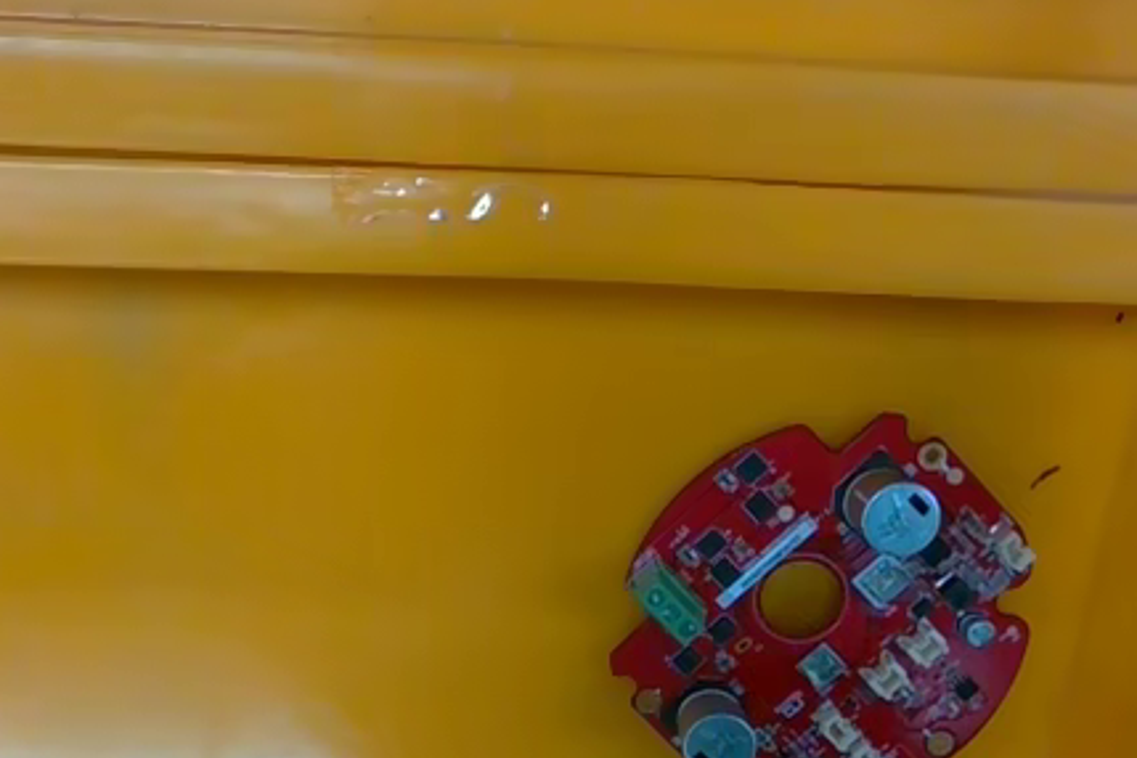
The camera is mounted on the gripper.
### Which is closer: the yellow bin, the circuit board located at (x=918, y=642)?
yellow bin

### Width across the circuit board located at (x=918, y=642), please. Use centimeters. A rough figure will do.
9

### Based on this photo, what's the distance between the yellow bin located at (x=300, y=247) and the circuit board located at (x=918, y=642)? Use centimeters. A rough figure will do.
16

